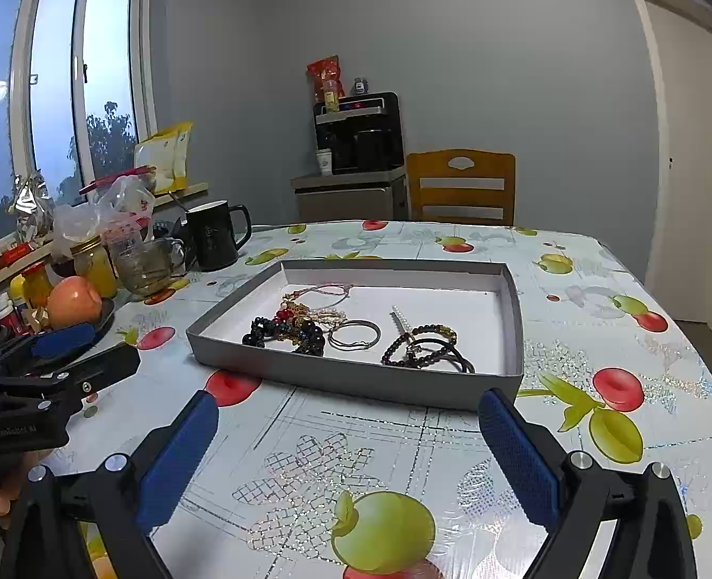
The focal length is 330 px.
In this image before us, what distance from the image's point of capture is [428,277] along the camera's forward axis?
0.38 meters

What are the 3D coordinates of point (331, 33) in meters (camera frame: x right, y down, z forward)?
(-0.103, -1.238, 1.212)

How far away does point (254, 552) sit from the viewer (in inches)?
4.92

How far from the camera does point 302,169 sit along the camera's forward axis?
62.24 inches

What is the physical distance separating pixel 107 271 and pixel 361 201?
2.933 feet

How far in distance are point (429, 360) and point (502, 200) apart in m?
1.04

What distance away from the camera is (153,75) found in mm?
928

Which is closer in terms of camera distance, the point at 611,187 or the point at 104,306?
the point at 104,306

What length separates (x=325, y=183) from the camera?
1.22 metres

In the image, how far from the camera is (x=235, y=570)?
113 millimetres

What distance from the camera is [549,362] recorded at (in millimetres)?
239

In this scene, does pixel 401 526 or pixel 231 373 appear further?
pixel 231 373

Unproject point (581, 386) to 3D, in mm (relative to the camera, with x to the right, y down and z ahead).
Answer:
(182, 74, 207)

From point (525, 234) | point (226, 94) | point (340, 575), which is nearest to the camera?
point (340, 575)

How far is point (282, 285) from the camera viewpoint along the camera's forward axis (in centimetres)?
43.9

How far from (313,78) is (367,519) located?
1.68m

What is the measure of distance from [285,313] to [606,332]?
0.34m
